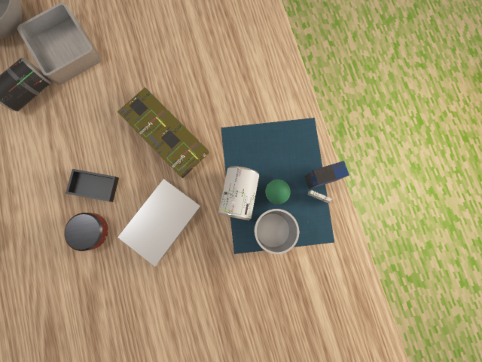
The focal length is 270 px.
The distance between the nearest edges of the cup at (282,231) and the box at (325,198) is 75 mm.
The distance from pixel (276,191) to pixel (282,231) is 103 mm.
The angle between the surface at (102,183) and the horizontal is 0°.
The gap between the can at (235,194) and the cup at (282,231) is 13 mm.
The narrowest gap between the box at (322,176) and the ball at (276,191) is 50 mm.
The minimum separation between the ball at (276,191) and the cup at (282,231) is 15 mm.
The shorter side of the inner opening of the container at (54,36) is 119 mm.
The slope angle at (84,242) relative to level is 0°.
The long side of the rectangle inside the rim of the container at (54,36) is 146 mm.
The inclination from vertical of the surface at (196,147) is 90°.
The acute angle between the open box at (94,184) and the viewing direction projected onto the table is 81°.
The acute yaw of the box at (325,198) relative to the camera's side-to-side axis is 23°.
